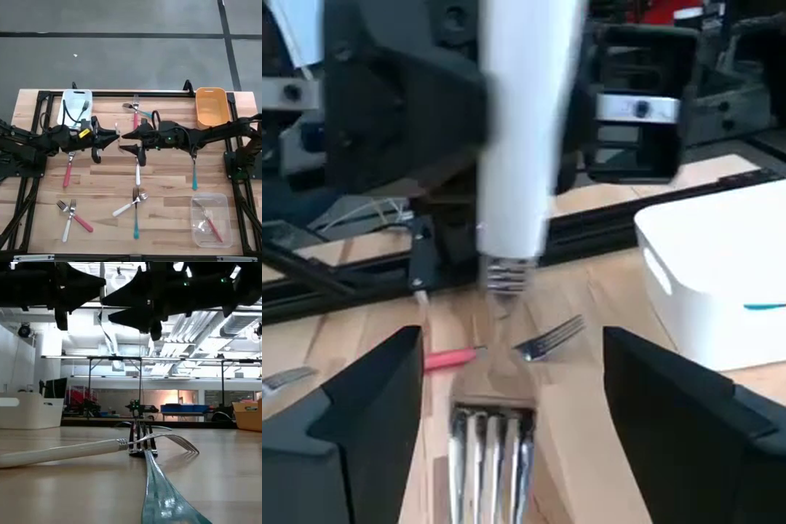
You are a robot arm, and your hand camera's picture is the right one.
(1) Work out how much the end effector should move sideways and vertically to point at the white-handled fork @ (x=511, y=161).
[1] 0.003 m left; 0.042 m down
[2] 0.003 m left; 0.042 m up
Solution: 2
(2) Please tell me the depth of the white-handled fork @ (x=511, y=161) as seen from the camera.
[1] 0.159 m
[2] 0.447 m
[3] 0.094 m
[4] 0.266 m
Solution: 3
